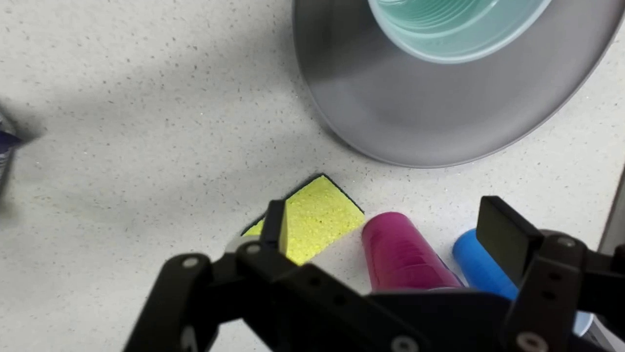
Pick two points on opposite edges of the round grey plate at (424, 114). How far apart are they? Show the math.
Real size ≈ 24.1 cm
Edges: (308, 83), (581, 83)
Apparent size = 581 - 308 = 273 px
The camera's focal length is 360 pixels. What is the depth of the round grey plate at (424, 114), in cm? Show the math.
Distance = focal length * real size / apparent size = 360 * 24.1 / 273 = 31.8 cm
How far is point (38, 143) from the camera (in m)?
0.29
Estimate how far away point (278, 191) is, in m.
0.35
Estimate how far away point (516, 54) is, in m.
0.30
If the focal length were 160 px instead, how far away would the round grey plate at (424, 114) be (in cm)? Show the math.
Distance = focal length * real size / apparent size = 160 * 24.1 / 273 = 14.1 cm
